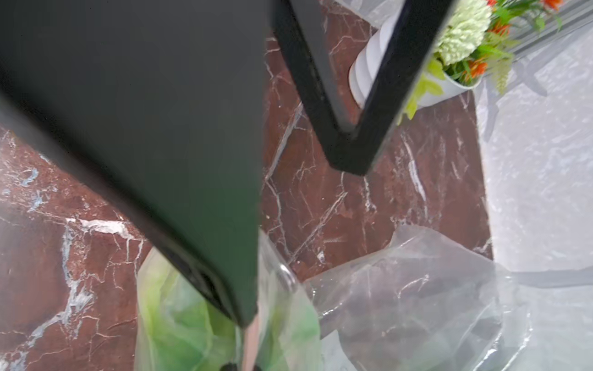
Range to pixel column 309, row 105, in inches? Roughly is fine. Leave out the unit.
4
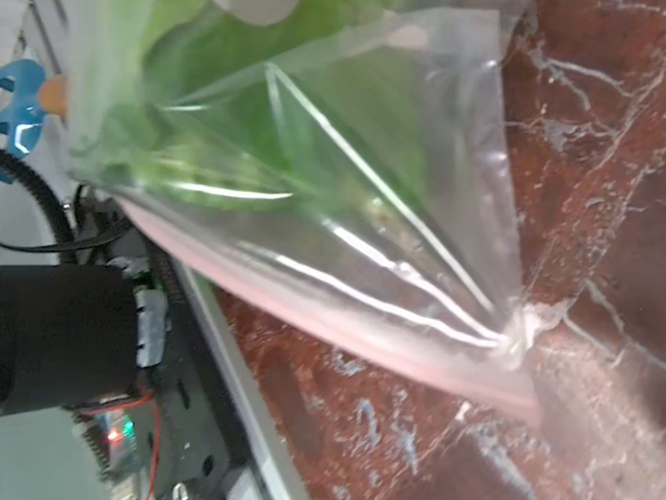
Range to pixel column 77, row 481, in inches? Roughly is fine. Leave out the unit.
16
